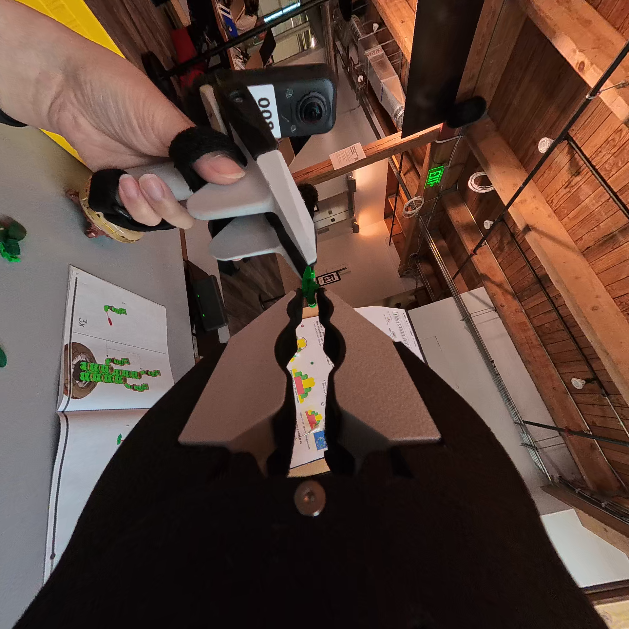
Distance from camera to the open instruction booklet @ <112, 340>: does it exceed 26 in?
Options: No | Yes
No
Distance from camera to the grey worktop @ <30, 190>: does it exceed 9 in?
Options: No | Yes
Yes
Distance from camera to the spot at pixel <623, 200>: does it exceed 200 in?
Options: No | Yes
No
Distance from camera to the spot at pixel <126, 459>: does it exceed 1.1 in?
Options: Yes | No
Yes
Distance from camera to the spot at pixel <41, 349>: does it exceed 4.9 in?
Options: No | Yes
Yes
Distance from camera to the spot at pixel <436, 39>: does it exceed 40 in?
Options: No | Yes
Yes
